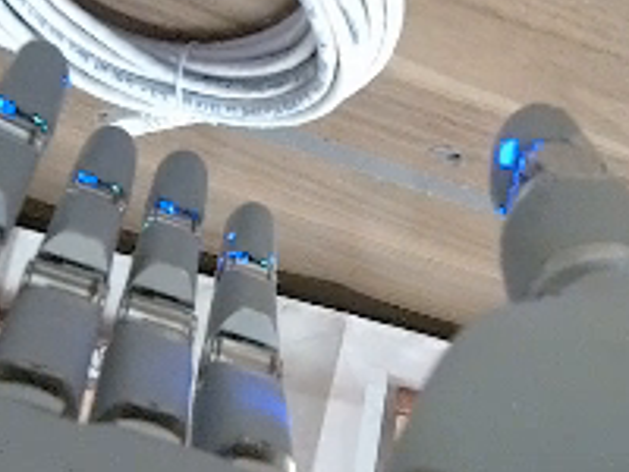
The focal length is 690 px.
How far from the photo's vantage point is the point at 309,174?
351 mm

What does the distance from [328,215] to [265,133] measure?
0.316ft

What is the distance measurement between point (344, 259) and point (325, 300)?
0.074 m

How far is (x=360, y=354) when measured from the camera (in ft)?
1.713

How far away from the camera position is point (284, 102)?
0.748ft

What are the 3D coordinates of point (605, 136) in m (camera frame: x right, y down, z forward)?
(0.108, -0.034, 0.269)

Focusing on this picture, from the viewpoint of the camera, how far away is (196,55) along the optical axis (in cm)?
24.8

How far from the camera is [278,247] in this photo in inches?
18.80

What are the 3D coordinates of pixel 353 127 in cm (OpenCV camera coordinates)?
(1.5, -4.2, 29.6)

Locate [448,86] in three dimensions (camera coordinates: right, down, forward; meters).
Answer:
(0.047, -0.050, 0.257)

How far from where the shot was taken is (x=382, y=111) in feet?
0.916

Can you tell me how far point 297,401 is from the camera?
503 mm

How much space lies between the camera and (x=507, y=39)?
226 millimetres

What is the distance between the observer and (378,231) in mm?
412
